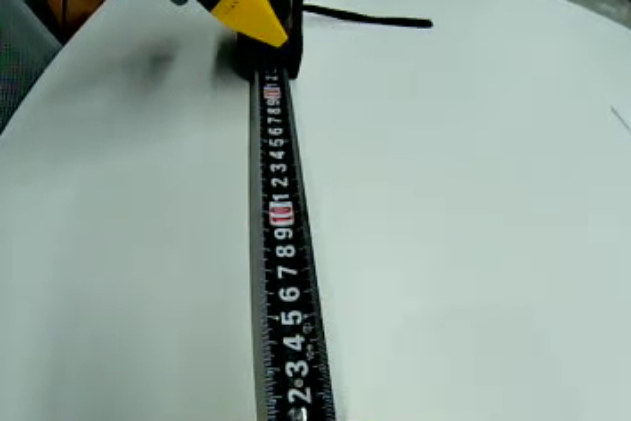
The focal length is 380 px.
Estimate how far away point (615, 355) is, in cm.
14.6
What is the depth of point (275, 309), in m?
0.145
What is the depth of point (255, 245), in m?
0.171
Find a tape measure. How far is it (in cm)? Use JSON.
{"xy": [300, 420], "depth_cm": 11.4}
